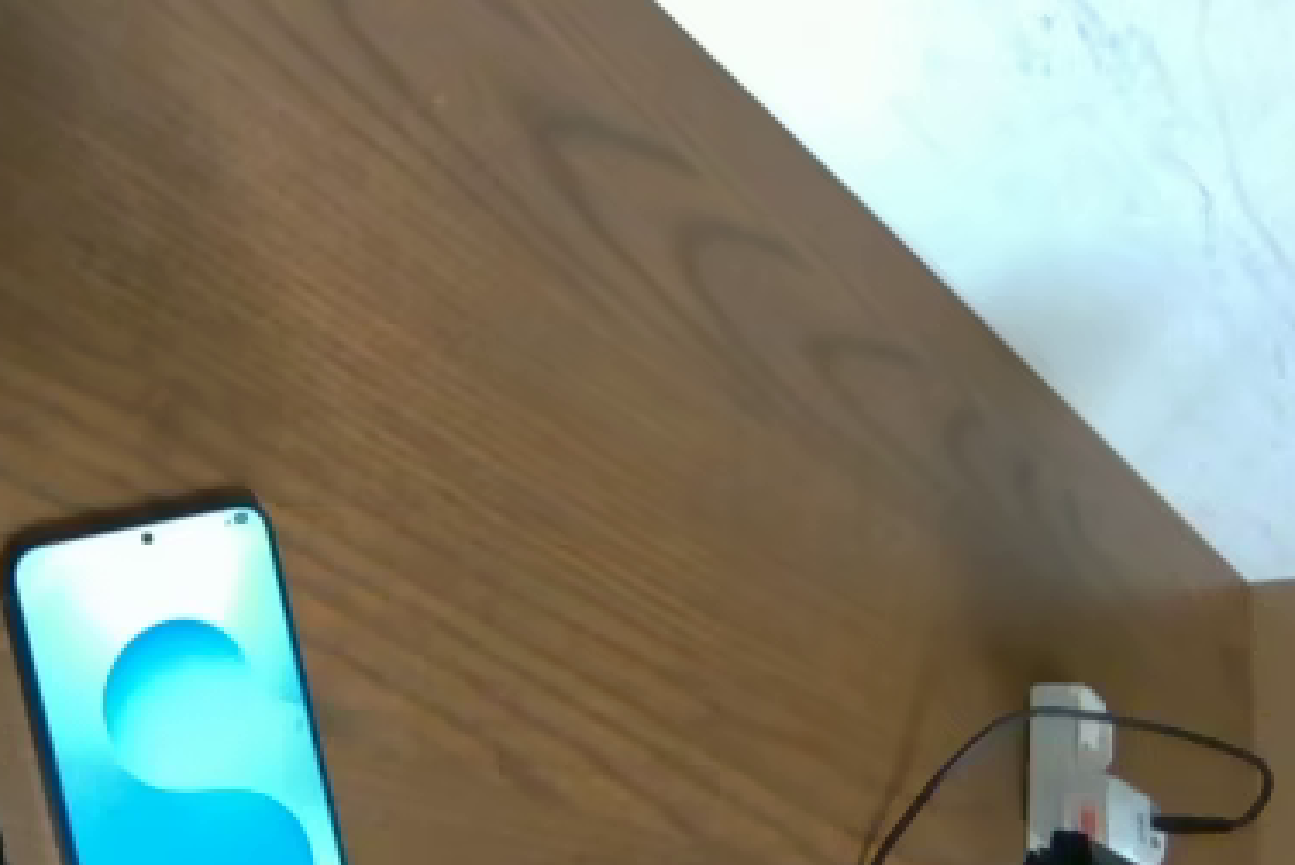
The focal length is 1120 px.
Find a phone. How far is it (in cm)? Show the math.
Position in the image: (142, 591)
Edges: (59, 838), (324, 779)
Apparent span = sqrt((324 - 59)**2 + (838 - 779)**2) = 271 px
Physical span ~ 7.3 cm
Depth = focal length * physical span / apparent span = 1120 * 7.3 / 271 = 30.2 cm
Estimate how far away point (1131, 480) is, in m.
0.83
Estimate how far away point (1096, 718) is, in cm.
64.5
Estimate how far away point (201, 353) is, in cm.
32.6
